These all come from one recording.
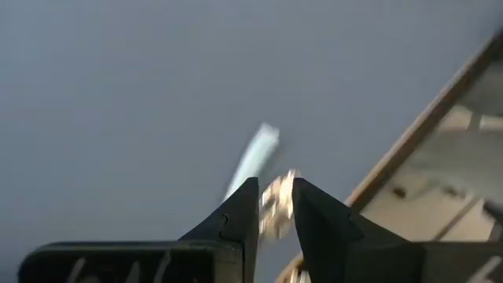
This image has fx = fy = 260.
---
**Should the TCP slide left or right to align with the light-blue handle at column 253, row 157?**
Left

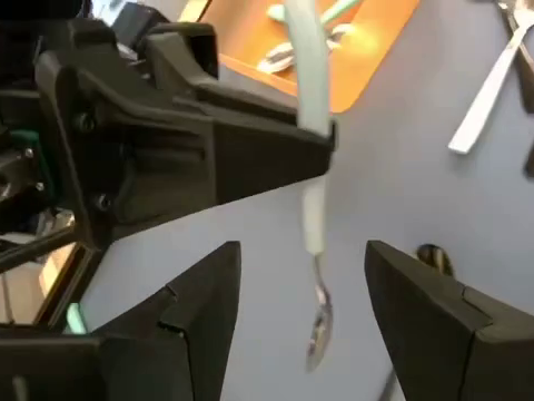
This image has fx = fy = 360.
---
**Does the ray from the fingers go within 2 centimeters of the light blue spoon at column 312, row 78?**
No

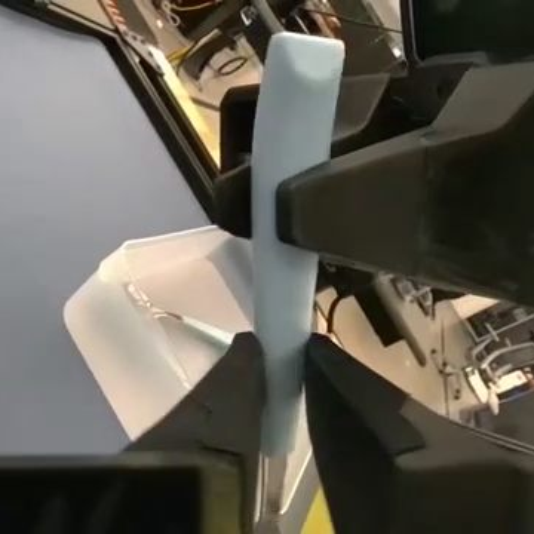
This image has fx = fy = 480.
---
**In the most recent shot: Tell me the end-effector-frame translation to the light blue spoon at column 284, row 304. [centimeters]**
Left: 0.1 centimeters, up: 1.6 centimeters and back: 0.7 centimeters

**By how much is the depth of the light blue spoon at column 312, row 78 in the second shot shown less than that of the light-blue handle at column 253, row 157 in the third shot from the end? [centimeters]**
9.7 centimeters

